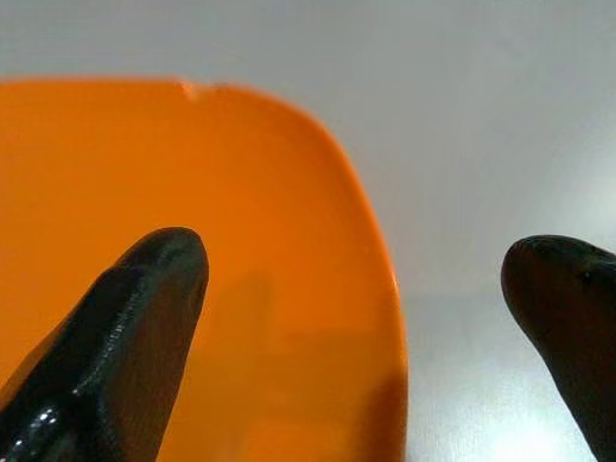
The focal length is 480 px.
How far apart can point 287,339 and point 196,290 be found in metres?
0.040

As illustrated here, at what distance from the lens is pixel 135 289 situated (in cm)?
7.2

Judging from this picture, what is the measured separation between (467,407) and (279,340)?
5.0cm

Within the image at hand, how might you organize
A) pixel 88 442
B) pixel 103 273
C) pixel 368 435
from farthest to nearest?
1. pixel 368 435
2. pixel 103 273
3. pixel 88 442

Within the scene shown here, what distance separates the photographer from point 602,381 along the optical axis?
72 millimetres

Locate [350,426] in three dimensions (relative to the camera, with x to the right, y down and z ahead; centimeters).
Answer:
(1.0, 4.6, 11.3)

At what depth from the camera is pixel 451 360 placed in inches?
4.96

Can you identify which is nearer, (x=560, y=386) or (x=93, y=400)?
(x=93, y=400)

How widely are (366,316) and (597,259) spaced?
0.214 ft

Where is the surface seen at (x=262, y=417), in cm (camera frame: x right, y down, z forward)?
(-1.0, 4.3, 11.2)

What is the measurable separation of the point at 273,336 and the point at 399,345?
0.033m

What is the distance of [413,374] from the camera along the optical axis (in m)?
0.123

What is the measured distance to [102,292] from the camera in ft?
0.234

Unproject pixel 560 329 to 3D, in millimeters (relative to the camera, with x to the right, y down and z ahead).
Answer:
(44, 17, 82)

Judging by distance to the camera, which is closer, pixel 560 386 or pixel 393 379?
pixel 560 386

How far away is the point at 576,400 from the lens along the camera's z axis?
80 mm

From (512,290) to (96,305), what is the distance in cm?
7.8

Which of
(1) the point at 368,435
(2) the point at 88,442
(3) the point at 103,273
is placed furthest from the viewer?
(1) the point at 368,435

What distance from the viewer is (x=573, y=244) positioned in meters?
0.086

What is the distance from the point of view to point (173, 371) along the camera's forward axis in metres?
0.081

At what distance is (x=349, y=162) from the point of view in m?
0.181

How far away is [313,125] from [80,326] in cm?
14.2
